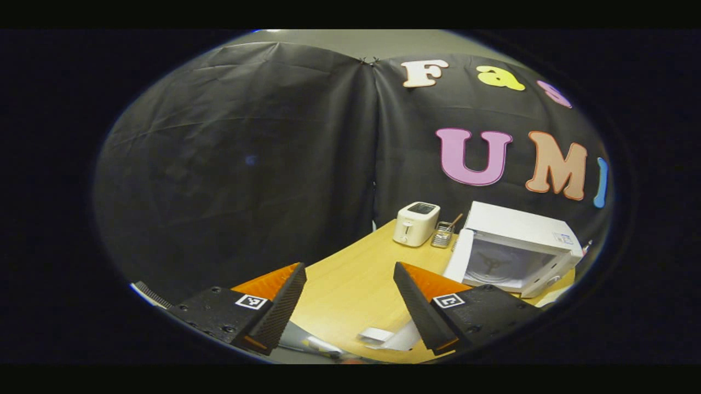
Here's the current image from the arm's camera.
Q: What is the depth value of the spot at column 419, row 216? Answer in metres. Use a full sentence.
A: From the lens, the spot at column 419, row 216 is about 0.584 metres away.
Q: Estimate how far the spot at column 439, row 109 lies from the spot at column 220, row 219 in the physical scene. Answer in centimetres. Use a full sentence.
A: The straight-line distance between the spot at column 220, row 219 and the spot at column 439, row 109 is 97.7 centimetres.
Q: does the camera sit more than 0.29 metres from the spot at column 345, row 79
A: Yes.
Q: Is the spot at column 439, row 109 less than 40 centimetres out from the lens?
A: No.
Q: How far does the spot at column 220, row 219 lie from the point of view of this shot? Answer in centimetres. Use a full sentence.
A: The distance from the camera to the spot at column 220, row 219 is 46.8 centimetres.
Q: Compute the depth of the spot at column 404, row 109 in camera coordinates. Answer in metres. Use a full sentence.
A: The distance between the lens and the spot at column 404, row 109 is 0.698 metres.
